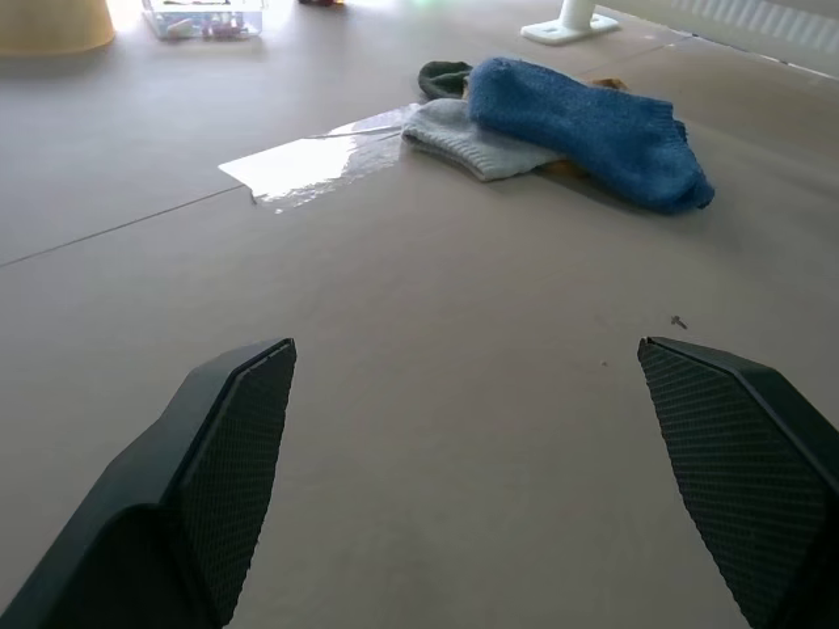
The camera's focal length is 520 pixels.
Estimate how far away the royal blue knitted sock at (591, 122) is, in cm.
32.3
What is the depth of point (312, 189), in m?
0.272
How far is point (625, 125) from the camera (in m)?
0.322
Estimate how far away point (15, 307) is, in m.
0.183
